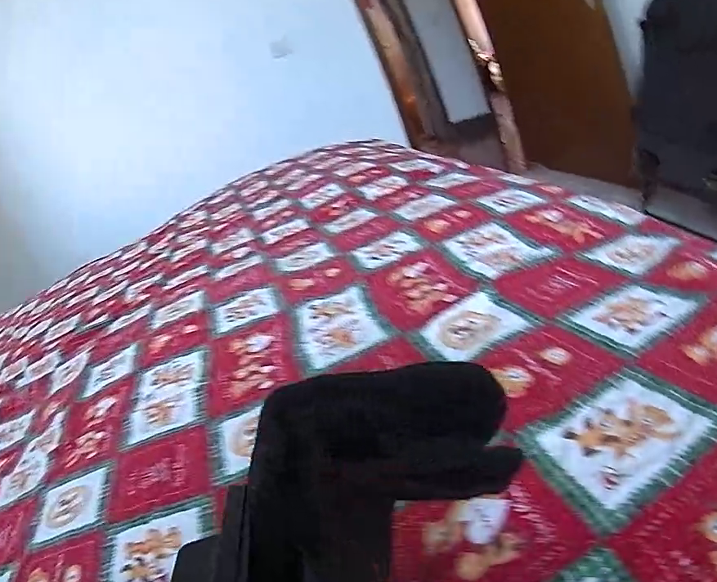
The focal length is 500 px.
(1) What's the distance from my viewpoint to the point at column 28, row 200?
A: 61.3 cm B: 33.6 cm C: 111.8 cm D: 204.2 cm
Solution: D
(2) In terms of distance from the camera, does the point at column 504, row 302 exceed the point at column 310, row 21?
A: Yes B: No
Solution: B
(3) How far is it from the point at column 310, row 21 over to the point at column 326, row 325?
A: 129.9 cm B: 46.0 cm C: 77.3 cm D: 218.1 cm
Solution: D
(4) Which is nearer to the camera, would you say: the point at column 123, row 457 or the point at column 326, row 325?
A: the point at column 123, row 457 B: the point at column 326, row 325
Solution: A
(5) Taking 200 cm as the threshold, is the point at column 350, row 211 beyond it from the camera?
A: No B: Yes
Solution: A
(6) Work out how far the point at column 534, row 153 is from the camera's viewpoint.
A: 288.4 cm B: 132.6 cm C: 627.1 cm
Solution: A
